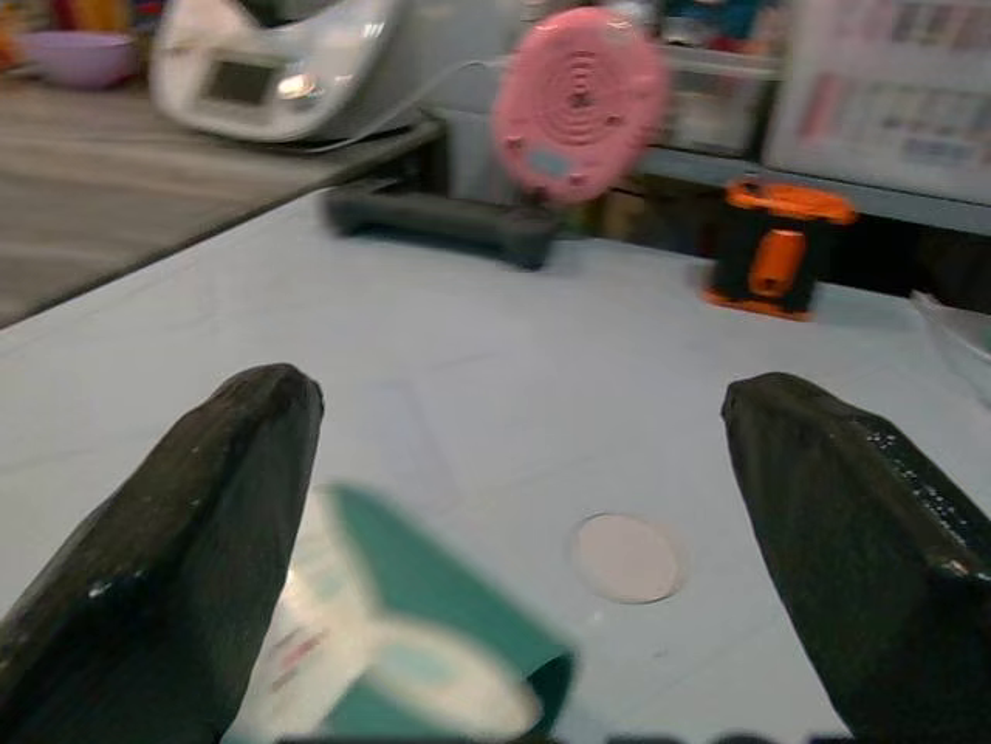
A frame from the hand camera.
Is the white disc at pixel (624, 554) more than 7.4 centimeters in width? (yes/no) no
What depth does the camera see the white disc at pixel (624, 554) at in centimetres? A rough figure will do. about 27 centimeters
